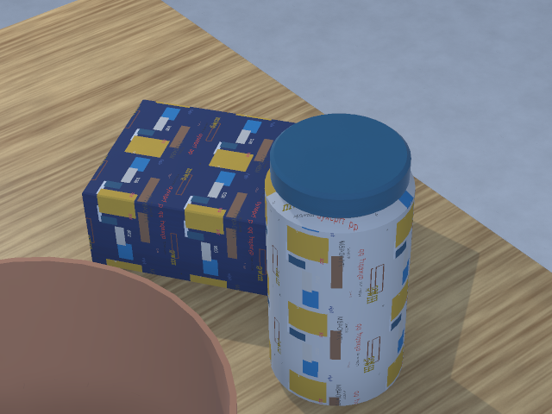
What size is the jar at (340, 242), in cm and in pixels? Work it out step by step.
Actual span ≈ 15.9 cm
Opposite edges: (340, 114), (340, 405)
Span in the image = 405 − 114 = 291 px
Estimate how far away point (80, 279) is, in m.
0.583
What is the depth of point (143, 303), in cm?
57.5
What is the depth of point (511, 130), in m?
2.070
